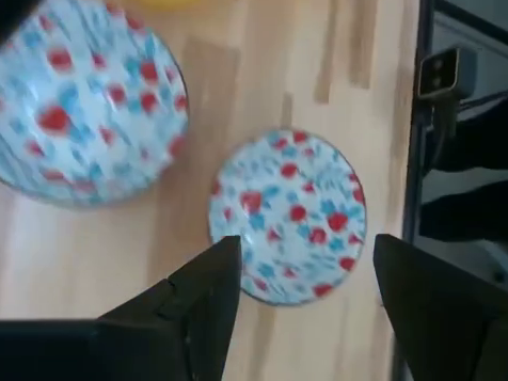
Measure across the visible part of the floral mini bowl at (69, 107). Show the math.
Physical span: about 11.8 cm
Edges: (6, 183), (154, 35)
Span in the image = sqrt((154 - 6)^2 + (183 - 35)^2) = 209 px
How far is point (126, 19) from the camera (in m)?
0.208
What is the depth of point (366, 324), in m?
0.322
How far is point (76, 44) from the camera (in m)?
0.212
